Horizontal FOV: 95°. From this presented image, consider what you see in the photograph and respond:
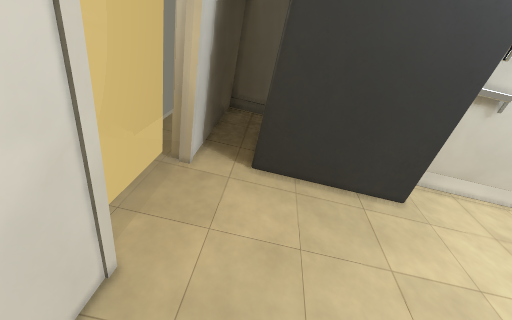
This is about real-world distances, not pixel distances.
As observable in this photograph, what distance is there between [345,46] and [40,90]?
1.014 meters

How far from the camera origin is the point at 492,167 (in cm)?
144.7

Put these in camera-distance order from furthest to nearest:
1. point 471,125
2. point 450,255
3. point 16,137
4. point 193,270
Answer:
point 471,125, point 450,255, point 193,270, point 16,137

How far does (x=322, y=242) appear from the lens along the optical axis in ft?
3.134

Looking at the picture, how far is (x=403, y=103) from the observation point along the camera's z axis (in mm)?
1068

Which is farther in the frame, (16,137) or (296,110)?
(296,110)

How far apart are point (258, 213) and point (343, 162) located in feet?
1.807

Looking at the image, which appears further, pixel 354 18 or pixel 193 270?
pixel 354 18

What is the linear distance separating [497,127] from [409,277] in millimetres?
1101

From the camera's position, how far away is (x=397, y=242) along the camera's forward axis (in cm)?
104.9

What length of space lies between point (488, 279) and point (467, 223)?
42.0 centimetres

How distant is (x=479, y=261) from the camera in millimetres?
1052

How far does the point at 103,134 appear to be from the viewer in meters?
0.716

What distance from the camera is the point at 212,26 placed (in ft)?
3.646

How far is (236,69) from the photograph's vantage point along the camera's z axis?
2027 mm

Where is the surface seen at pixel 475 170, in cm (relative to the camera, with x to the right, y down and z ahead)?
(137.8, 6.6, 146.8)

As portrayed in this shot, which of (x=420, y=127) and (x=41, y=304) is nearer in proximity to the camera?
(x=41, y=304)

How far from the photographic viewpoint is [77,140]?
1.465ft

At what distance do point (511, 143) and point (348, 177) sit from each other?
100.6 cm

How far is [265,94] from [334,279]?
1645 mm

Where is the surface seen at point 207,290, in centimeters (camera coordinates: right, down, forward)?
(-14.4, 38.8, 69.5)

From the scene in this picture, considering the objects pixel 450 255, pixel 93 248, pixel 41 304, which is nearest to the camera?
pixel 41 304

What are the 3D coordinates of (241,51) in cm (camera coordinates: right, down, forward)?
(-12.1, -90.7, 195.4)
